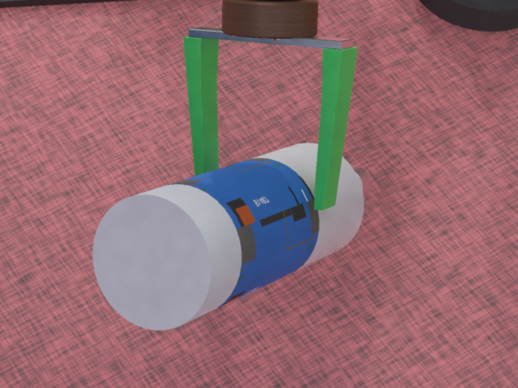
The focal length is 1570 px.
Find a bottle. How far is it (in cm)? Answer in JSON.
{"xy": [221, 235], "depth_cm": 98.8}
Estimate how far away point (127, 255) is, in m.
1.000
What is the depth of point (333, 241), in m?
1.143
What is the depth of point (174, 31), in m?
1.416
